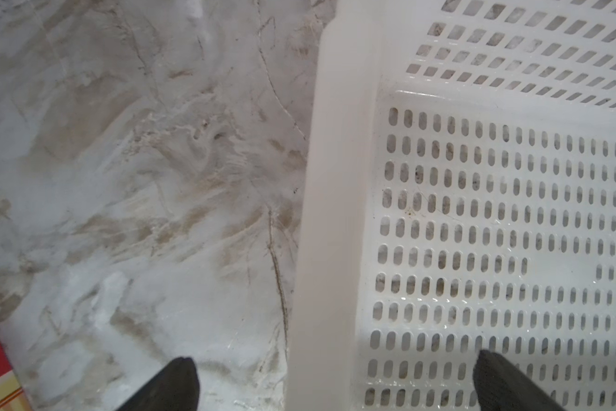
Q1. How much approach distance remains between the fingertips and the basket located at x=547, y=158? A rough figure will do. Don't use digits.
A1. one hundred twenty-five millimetres

Q2. Should the hand be moved left or right to match up with the basket?
A2. right

Q3. Along the gripper's own up/down axis, how far is the basket from the gripper's pointing line? A rough figure will do. Don't use digits.
A3. sixteen millimetres up

